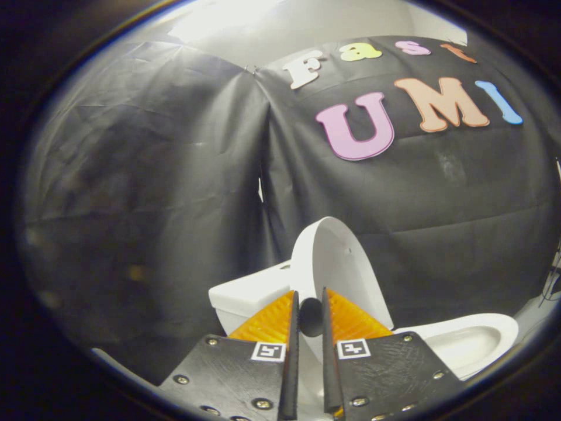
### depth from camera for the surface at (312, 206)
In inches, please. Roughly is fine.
31 in.

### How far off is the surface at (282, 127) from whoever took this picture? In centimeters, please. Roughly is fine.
87 cm.

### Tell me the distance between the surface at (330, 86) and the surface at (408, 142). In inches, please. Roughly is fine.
20 in.

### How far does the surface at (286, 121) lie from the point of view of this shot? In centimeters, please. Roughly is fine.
88 cm.

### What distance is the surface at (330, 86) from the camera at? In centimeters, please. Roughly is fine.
74 cm.

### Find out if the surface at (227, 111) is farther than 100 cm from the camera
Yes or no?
No.

